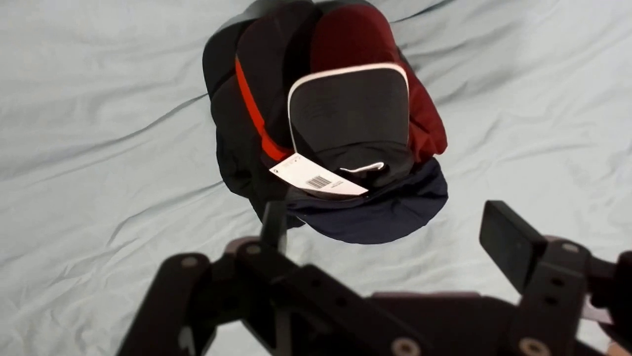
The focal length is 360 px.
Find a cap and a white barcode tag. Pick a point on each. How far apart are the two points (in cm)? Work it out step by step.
Cap: pixel (347, 102), depth ≈ 35.2 cm
White barcode tag: pixel (297, 169), depth ≈ 38.1 cm
Offset across the image ≈ 8.2 cm
Depth offset = 38.1 - 35.2 = 2.9 cm
Distance = √(offset across the image² + depth offset²) = √(8.2² + 2.9²) = 8.7 cm
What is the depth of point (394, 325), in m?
0.075
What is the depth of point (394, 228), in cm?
42.7
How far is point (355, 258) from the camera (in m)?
0.662
